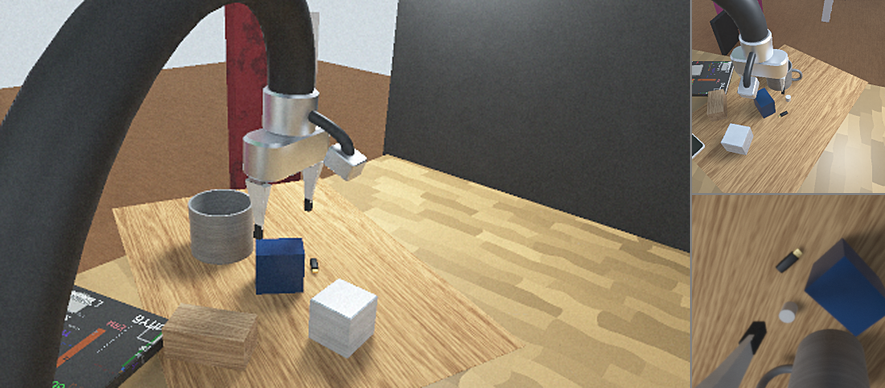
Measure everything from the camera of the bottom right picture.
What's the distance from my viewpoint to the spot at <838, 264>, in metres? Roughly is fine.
0.12 m
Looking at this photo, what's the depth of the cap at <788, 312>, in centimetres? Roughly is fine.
21 cm
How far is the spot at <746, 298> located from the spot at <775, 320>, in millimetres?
43 mm
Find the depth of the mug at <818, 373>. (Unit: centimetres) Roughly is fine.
18 cm
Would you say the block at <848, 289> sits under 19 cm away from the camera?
yep
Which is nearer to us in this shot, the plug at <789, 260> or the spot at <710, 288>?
the plug at <789, 260>
